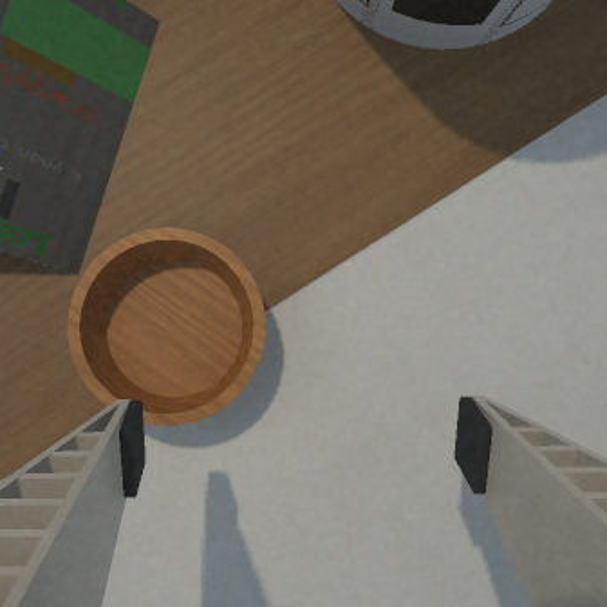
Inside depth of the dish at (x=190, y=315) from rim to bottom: 16 mm
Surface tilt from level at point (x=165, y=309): 0 deg
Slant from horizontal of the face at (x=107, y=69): 39 deg
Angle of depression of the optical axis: 85 deg
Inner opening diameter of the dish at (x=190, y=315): 44 mm
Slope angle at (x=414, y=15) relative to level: 87 deg
